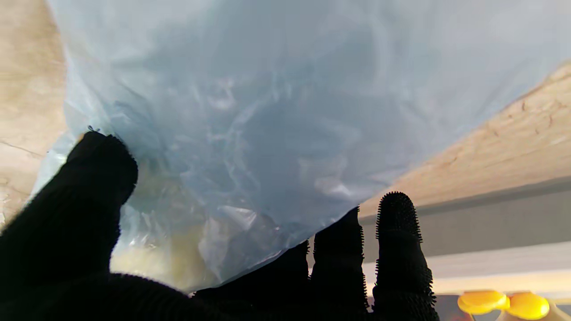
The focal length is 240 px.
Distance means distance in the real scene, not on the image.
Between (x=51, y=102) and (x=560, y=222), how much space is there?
51.5 cm

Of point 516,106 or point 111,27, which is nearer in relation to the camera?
point 111,27

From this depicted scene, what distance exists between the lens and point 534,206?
325 mm

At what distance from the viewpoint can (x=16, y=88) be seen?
0.10 metres

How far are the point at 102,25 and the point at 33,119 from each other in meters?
0.09

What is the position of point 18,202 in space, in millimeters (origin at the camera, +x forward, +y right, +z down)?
(226, -247, 32)

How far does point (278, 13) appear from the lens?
78mm

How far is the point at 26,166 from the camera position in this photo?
165mm

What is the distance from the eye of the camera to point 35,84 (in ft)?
0.34

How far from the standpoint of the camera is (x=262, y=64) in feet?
0.29

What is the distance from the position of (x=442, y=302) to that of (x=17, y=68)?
1.573 feet

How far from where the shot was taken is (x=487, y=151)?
215 mm

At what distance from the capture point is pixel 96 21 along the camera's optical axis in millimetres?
75

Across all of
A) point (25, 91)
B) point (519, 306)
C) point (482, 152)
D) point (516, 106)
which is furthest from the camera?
point (519, 306)

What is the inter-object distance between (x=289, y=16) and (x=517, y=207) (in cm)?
43.1

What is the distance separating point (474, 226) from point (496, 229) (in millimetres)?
25

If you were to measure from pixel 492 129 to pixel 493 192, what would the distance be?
0.798 ft

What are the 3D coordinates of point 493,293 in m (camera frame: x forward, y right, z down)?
(0.320, 0.286, 0.167)

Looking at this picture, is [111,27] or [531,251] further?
[531,251]

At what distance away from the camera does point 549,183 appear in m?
0.32

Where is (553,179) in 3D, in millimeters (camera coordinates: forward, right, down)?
(318, 367, 15)

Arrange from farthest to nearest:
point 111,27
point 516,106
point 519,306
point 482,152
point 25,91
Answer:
point 519,306, point 482,152, point 516,106, point 25,91, point 111,27
